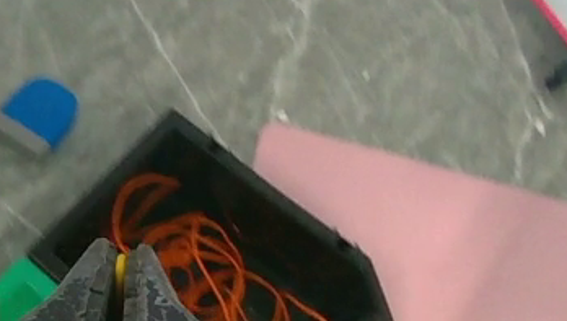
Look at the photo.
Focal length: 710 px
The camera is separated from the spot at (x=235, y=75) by 52.1 cm.
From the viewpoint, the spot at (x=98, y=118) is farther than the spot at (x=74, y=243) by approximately 11.3 cm.
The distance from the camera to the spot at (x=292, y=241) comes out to 41.0 cm.
